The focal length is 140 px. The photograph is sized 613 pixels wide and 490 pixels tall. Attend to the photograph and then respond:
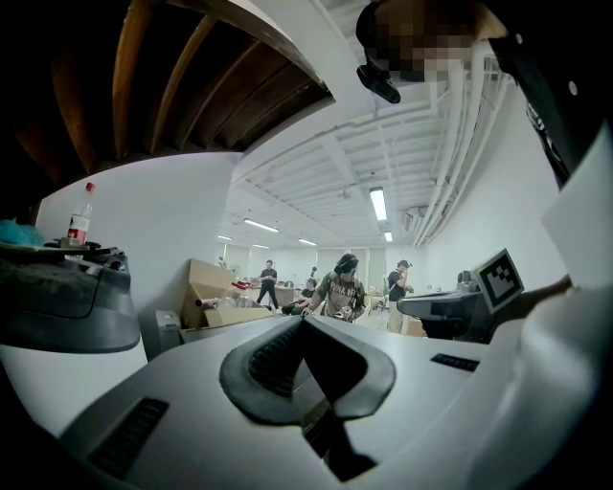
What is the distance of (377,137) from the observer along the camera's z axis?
1.293 metres

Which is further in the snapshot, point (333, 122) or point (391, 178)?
point (391, 178)

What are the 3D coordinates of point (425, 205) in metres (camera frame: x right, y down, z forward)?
(2.646, -0.854, 2.489)

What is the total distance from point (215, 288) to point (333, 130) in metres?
1.880

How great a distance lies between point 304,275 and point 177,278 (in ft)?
14.158

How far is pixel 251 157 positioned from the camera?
4.943ft

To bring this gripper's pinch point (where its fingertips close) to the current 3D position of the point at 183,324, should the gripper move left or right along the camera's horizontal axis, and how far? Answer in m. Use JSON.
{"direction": "left", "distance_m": 0.993}

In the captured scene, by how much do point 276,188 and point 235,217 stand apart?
7.010ft

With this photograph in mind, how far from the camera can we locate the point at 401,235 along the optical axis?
13.779 ft

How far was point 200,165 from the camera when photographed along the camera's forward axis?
120.3 centimetres

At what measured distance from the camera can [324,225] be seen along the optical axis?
4557mm

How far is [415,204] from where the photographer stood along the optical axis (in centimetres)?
255.0

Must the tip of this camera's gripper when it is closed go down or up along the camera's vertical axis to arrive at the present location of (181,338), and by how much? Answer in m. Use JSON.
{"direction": "down", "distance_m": 0.297}

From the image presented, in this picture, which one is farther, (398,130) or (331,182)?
(331,182)

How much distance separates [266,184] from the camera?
2.523 meters

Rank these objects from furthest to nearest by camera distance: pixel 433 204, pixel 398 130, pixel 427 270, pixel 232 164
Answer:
pixel 427 270 > pixel 433 204 > pixel 232 164 > pixel 398 130

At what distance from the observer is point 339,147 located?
1.489m

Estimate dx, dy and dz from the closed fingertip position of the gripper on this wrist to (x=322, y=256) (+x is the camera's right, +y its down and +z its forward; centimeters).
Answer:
(71.1, 40.2, 518.1)

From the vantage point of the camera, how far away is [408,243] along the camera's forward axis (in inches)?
167.02

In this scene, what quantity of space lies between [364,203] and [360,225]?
1.840 m

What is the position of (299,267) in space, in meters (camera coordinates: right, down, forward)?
(-0.136, 0.848, 5.285)

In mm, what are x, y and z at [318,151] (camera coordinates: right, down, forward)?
(201, -1206, 1662)

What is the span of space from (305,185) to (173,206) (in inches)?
80.07

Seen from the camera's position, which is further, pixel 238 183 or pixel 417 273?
pixel 417 273

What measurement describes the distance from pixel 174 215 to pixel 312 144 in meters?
1.692

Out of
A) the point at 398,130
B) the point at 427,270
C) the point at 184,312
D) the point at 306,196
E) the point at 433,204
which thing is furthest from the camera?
the point at 427,270

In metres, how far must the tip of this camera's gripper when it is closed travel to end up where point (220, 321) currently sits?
0.830
